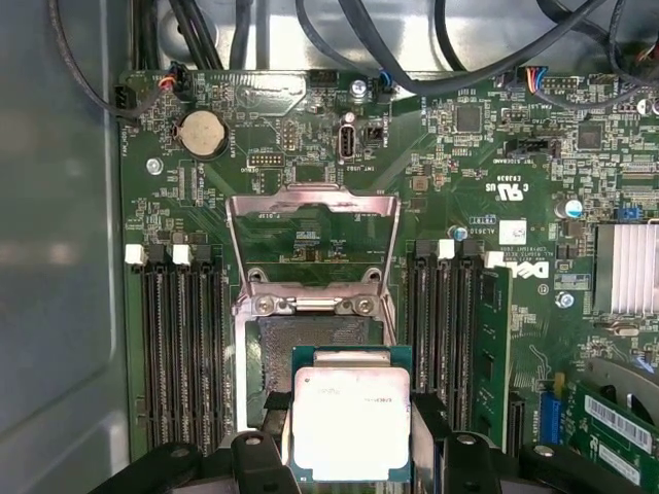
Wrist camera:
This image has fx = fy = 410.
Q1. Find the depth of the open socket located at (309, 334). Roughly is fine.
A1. 0.19 meters.

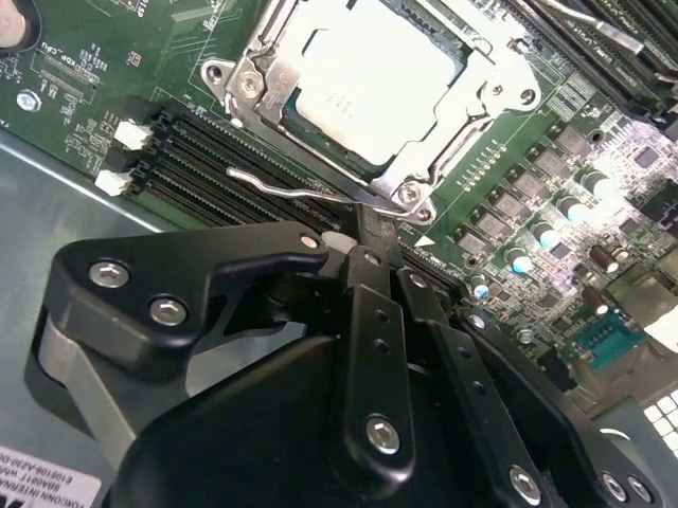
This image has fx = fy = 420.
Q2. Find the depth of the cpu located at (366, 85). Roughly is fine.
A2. 0.14 meters.

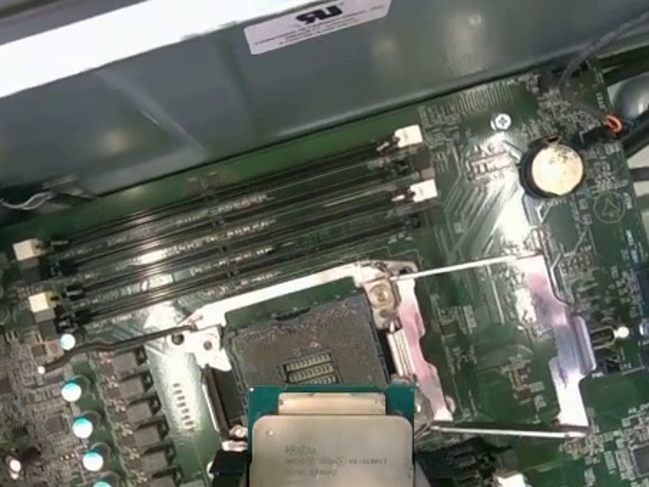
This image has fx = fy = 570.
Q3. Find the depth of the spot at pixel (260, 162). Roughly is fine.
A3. 0.22 meters.

